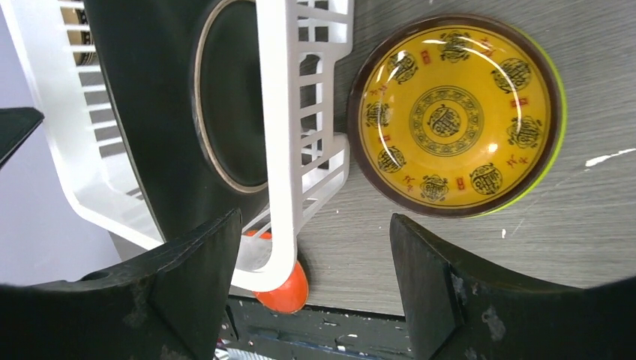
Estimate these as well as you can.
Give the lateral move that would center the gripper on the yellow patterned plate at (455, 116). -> right by 10.5 centimetres
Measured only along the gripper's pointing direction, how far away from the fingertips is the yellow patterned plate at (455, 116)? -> approx. 11.2 centimetres
